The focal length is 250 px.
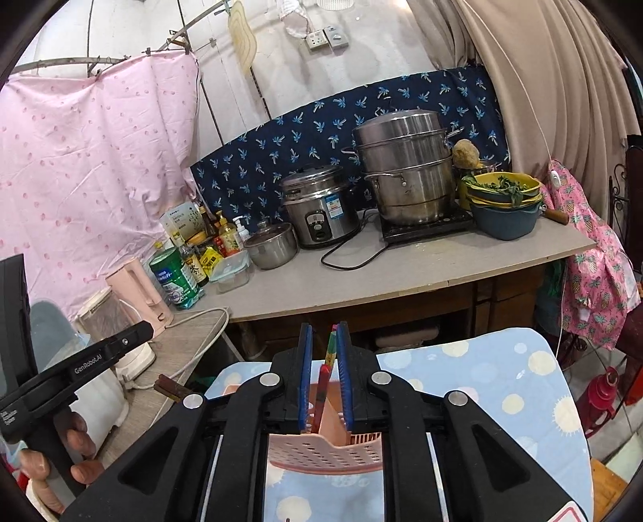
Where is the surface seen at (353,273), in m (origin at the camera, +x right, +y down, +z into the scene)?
(0.078, 0.009, 0.651)

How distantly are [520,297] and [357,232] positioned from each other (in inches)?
24.32

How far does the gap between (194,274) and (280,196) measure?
516 mm

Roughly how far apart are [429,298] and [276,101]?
104.5 cm

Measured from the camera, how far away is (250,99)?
3.115ft

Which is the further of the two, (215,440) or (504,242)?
(504,242)

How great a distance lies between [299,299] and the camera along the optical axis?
623 mm

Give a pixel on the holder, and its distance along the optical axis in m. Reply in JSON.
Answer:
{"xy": [325, 453], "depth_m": 0.215}

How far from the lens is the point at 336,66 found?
0.830m

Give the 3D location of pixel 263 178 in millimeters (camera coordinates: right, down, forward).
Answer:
(-272, -412, 1056)

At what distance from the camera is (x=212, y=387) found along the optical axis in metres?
0.477

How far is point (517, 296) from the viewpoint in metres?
0.604

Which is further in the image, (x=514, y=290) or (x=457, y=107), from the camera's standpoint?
(x=457, y=107)

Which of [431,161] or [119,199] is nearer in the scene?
[431,161]

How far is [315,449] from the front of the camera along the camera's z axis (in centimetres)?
21.0

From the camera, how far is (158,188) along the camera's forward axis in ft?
2.854

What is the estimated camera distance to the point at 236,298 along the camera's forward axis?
74.2 centimetres

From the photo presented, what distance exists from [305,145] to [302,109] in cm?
16.2
